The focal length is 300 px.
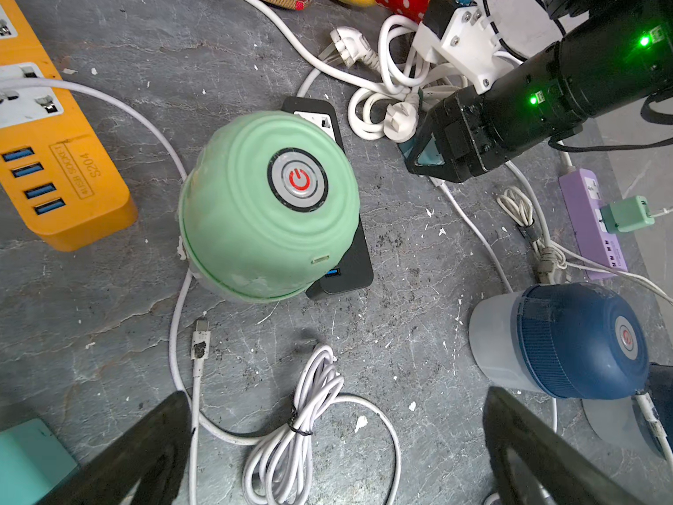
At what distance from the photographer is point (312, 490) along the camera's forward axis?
21.1cm

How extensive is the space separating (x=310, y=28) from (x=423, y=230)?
0.792 feet

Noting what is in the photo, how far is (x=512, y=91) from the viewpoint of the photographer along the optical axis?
215 mm

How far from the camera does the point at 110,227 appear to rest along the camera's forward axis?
18.5cm

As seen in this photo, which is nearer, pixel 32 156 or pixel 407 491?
pixel 32 156

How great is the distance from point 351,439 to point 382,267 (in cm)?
13.5

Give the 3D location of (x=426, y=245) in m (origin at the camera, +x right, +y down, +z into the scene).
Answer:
(0.096, -0.008, 0.313)

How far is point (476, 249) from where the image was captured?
34.7 cm

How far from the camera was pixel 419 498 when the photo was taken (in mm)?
243

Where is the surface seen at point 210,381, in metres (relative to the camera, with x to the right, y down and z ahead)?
(-0.083, 0.080, 0.200)

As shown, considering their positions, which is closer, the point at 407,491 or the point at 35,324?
the point at 35,324

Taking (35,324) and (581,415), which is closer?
(35,324)

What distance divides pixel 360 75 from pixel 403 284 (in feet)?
0.740

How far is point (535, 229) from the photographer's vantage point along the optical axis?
386 millimetres

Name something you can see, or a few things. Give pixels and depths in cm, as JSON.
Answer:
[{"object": "green grinder", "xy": [269, 209], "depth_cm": 12.4}, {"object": "worktop", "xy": [53, 310], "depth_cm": 17.4}]

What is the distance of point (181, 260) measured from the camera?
208 mm

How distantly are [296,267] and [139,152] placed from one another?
0.167 m

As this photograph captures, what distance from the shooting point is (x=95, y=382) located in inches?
6.86
